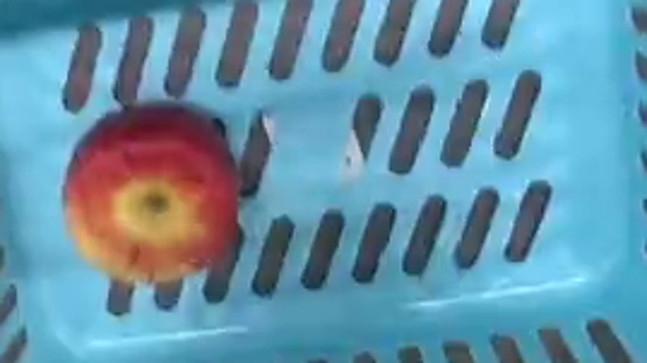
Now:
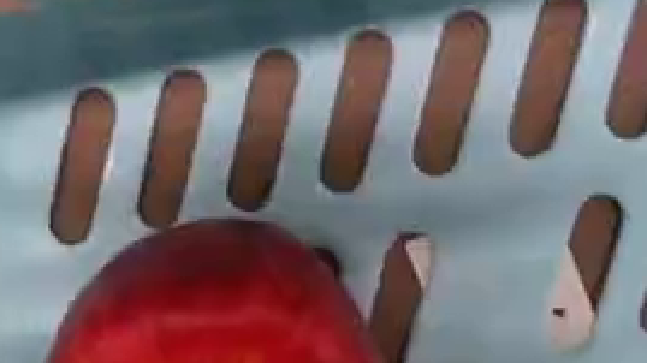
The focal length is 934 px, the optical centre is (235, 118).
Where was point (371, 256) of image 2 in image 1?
[243, 124]
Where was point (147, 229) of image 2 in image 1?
[118, 104]
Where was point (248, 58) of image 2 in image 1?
[178, 12]
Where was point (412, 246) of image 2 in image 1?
[266, 120]
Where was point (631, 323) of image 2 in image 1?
[384, 167]
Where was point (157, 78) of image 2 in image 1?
[126, 20]
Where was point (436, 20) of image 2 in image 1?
out of view
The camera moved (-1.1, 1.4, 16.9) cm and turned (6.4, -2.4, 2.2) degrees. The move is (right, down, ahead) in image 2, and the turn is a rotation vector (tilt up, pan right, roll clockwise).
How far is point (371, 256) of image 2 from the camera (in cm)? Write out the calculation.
Same point in image 1: (243, 124)
Lens distortion: small
Without the rotation = (243, 124) rotated by (-6.4, 2.4, -2.2) degrees = (285, 228)
Disparity in x = 285 - 371 = -86 px
Pixels from centre = 285 - 235 = 50 px
Depth = (focal length * move right - pixels from centre * move ahead) / disparity = (934 * (-1.1) - 50 * 16.9) / (-86) = (-1027.4 - 845) / (-86) = -1872.4 / (-86) = 21.8 cm
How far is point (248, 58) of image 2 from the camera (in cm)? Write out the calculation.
Same point in image 1: (178, 12)
Lens distortion: small
Without the rotation = (178, 12) rotated by (-6.4, 2.4, -2.2) degrees = (215, 118)
Disparity in y = 118 - 58 = 60 px
Pixels from centre = 118 - 118 = 0 px
Depth = (focal length * move down - pixels from centre * move ahead) / disparity = (934 * 1.4 - 0 * 16.9) / 60 = (1307.6 - 0) / 60 = 1307.6 / 60 = 21.8 cm
